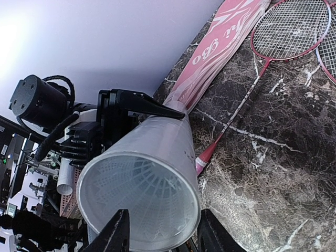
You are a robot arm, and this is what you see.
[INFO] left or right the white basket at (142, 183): Left.
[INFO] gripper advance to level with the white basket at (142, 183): 3.8 centimetres.
